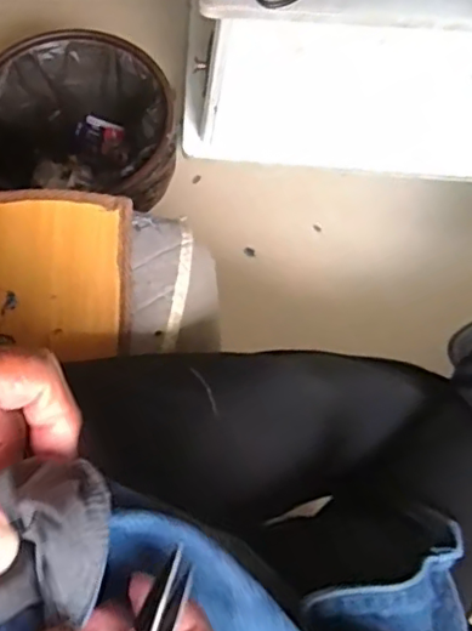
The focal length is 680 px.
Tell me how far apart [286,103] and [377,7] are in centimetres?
20.1

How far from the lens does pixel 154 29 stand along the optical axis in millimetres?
1076

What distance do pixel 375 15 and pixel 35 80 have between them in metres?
0.41

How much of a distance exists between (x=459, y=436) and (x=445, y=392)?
8.3cm

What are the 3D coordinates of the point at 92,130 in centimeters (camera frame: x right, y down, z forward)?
(-20.3, -26.4, 92.1)

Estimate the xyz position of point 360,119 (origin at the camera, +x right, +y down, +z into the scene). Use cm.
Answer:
(15.7, -25.6, 88.5)

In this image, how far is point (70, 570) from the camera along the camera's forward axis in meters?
0.28

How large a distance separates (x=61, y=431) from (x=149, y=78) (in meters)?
0.59

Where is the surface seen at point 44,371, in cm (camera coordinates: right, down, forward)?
(-8.5, 2.4, 29.8)

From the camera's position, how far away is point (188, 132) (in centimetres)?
95.5

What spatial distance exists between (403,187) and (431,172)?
0.07 m

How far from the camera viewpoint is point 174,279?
576mm

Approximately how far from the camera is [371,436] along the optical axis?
653 mm

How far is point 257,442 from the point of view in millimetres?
503

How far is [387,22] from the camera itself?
68.3cm

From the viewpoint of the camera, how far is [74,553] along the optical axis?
27.6cm

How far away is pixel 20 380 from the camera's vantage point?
28.7 centimetres
